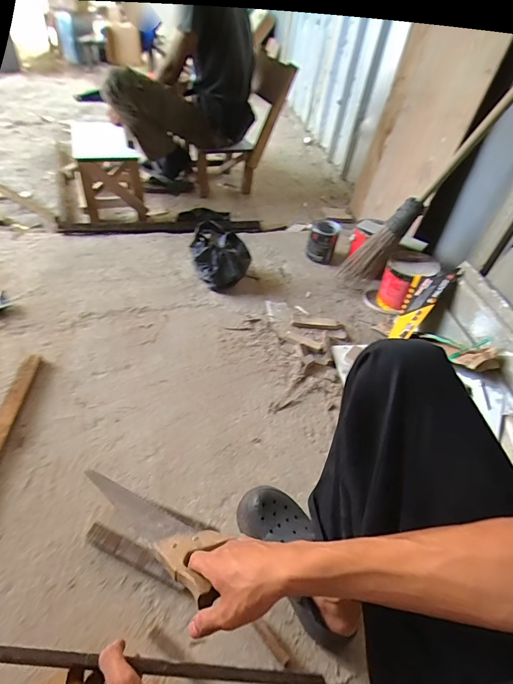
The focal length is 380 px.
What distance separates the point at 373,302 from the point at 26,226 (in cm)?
133.1

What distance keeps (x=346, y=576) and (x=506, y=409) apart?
72.3cm

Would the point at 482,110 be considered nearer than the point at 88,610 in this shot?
No

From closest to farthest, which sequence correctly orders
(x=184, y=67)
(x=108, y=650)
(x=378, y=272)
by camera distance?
(x=108, y=650)
(x=378, y=272)
(x=184, y=67)

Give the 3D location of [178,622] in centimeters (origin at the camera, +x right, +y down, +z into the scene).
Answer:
(-12.9, 46.3, 62.7)

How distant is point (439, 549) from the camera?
321 millimetres

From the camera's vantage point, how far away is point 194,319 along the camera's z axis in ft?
3.751

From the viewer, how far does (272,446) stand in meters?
0.871

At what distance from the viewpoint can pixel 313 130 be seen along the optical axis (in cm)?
242.8

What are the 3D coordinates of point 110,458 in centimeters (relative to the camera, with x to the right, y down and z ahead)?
(-31.0, 24.8, 80.5)

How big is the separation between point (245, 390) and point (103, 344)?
0.411m

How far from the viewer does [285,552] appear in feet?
1.210

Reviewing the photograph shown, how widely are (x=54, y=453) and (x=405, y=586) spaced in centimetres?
74.0

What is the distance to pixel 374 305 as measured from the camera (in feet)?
4.105

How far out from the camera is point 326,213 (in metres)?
1.792

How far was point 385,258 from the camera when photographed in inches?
46.05

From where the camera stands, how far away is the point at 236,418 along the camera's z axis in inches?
35.66

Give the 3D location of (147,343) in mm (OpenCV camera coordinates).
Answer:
(-303, 5, 1053)

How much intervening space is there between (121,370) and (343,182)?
1633 mm

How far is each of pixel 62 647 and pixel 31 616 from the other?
73mm

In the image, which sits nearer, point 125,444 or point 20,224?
point 125,444

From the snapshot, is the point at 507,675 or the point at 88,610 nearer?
the point at 507,675

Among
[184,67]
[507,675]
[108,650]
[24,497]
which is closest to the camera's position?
[507,675]
